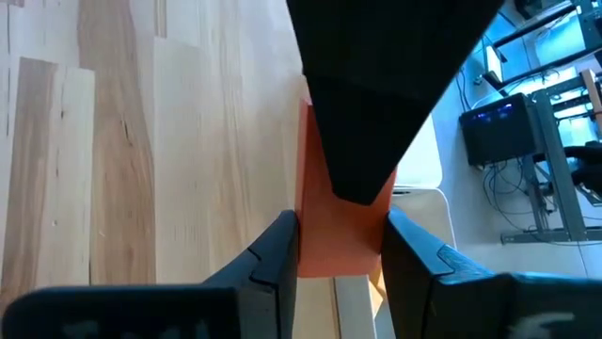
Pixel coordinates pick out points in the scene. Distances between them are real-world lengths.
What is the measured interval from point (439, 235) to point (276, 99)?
0.868 ft

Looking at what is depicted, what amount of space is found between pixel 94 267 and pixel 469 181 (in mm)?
2546

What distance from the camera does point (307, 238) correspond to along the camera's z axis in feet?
0.307

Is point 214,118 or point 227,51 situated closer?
point 214,118

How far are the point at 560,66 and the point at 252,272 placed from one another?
118.28 inches

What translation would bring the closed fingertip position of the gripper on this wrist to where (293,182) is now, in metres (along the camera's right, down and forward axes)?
(-0.026, -0.005, 0.241)

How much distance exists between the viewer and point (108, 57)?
0.256m

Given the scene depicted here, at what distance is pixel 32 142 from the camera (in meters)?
0.213

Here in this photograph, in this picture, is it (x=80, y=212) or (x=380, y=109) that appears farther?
(x=80, y=212)

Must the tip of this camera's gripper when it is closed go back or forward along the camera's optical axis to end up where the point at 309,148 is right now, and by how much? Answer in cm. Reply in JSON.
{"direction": "back", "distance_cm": 2.4}

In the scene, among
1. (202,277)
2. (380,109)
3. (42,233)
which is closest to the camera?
(380,109)

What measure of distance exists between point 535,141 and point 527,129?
0.099 meters

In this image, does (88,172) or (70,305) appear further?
(88,172)

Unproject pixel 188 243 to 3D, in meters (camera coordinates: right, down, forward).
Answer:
(-0.102, 0.063, 0.264)

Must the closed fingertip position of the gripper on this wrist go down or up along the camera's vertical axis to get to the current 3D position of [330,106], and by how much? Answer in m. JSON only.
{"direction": "up", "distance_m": 0.032}

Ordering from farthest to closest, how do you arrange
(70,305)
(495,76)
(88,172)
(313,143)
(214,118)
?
1. (495,76)
2. (214,118)
3. (88,172)
4. (313,143)
5. (70,305)

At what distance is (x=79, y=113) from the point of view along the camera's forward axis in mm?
234

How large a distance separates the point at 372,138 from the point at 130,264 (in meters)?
0.236

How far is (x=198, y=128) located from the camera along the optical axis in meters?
0.293

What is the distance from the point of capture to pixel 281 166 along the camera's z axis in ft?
1.133

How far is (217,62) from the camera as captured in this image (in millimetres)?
323

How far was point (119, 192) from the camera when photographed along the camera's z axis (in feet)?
0.786

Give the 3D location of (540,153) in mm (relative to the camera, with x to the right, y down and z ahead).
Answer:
(1658, -118, 2143)

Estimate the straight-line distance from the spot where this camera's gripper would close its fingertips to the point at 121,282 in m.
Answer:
0.201

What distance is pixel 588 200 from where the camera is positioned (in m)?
2.105

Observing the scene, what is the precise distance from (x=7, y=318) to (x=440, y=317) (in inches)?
2.71

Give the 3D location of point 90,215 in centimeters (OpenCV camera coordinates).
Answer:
(-16.0, 3.3, 22.5)
